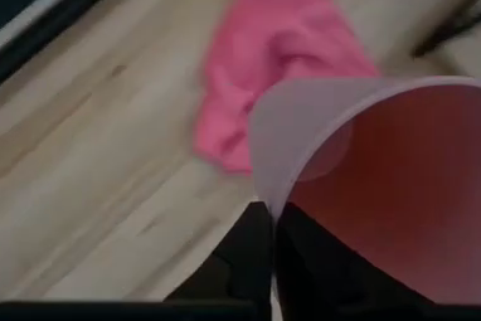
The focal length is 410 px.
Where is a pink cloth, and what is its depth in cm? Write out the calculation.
Location: (285, 38)
Edge pixels: (200, 108), (335, 6)
Size in the image = √((335 − 200)² + (108 − 6)²) = 169 px
Actual size ≈ 18.3 cm
Distance from the camera = focal length × actual size ÷ size in the image = 410 × 18.3 ÷ 169 = 44.4 cm
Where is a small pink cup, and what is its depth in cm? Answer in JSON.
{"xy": [416, 163], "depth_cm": 15.8}
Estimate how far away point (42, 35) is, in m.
0.401
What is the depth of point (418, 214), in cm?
15.2
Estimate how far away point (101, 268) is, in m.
0.401
